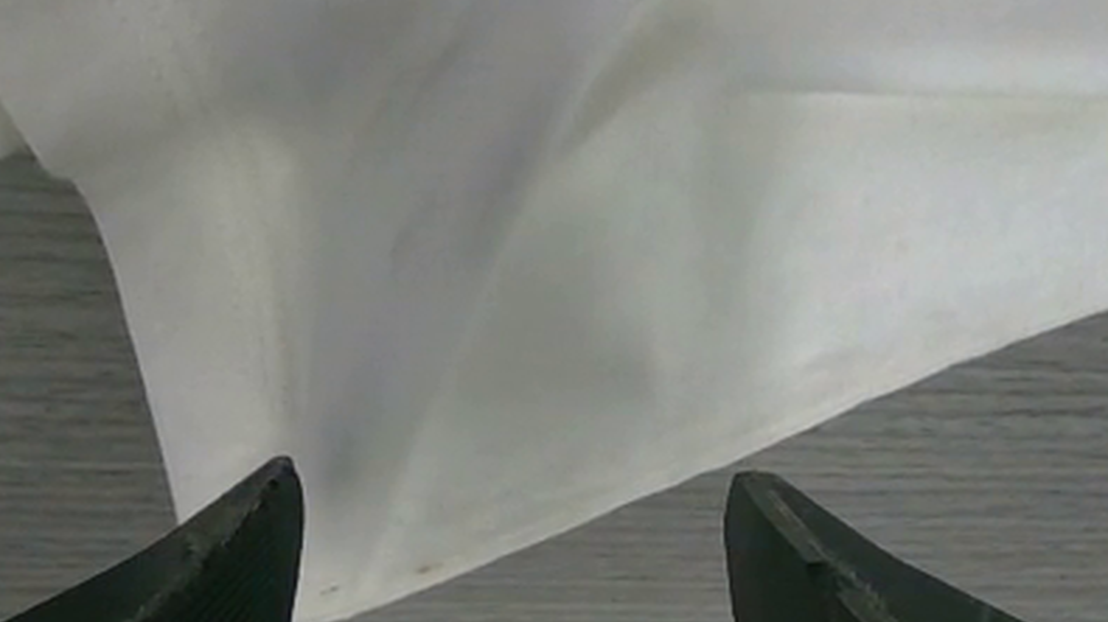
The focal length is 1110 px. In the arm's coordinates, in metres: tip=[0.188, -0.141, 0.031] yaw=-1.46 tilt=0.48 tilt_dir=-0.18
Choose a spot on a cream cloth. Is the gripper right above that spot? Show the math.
Cream cloth: pixel (565, 82)
Spot straight below the gripper: (503, 419)
Error right in the image ≈ 0.009 m
Error up in the image ≈ 0.051 m
Image right, in the arm's axes = (cos(yaw), sin(yaw)) = (cos(-1.46), sin(-1.46)) = (0.111, -0.994)
Image up, in the arm's axes = (-sin(yaw), cos(yaw)) = (0.994, 0.111)
Move = error right × image right + error up × image up = 0.009 × (0.111, -0.994) + 0.051 × (0.994, 0.111) = (0.052, -0.003) m
Target = tip + move = (0.188, -0.141) + (0.052, -0.003) = (0.240, -0.144) m
Distance to move = √(0.052² + (-0.003)²) = 0.052 m
Lined up (within 0.02 m)? 0.052 ≥ 0.02, so no
